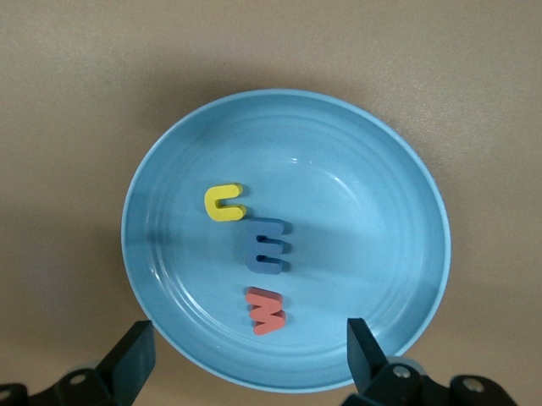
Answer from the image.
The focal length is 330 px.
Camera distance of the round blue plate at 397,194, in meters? about 0.193 meters
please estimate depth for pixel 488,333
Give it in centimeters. about 21.8 centimeters
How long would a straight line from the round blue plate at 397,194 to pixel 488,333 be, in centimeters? about 11.9 centimeters
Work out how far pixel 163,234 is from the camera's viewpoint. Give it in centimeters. about 22.0 centimeters
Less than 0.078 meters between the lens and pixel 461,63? no
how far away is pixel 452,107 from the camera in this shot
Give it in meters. about 0.183 meters
